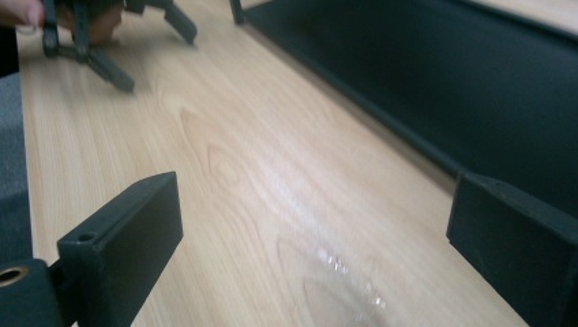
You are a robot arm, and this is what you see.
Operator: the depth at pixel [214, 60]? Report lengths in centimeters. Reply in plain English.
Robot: The distance from the camera to pixel [214, 60] is 40.0 centimeters.
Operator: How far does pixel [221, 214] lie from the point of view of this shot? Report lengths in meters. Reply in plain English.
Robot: From where the picture was taken, pixel [221, 214] is about 0.250 meters away.
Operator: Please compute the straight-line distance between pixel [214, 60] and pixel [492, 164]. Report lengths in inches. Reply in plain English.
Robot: As the crow flies, pixel [214, 60] to pixel [492, 164] is 13.4 inches.
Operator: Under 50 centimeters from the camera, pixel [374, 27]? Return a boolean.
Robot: true
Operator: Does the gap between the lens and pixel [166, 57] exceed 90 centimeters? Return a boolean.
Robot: false
